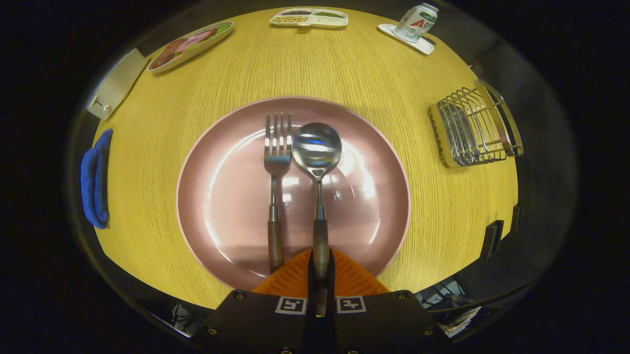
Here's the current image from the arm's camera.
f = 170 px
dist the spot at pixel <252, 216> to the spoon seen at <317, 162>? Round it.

8 centimeters.

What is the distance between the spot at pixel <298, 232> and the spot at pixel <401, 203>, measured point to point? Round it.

10 centimeters.

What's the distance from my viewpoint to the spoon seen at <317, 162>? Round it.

14 centimeters.

